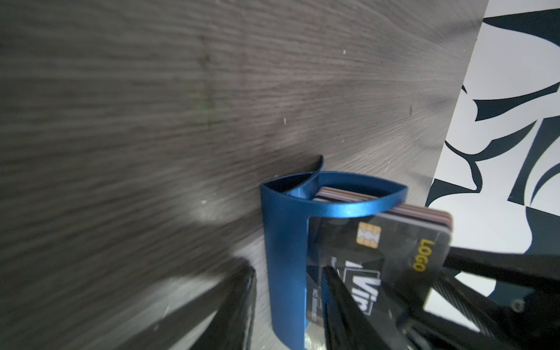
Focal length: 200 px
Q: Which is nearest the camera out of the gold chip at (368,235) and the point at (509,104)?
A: The gold chip at (368,235)
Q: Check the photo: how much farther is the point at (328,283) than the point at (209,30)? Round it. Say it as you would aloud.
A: One inch
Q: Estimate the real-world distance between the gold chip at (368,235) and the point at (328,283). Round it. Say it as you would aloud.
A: One inch
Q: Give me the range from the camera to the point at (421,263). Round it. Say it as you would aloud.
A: Three inches
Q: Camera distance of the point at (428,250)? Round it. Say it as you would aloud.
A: Three inches
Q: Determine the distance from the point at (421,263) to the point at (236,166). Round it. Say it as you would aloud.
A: Three inches
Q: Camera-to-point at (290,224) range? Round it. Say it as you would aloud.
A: Three inches
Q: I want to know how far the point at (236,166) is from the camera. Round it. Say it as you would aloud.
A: Three inches
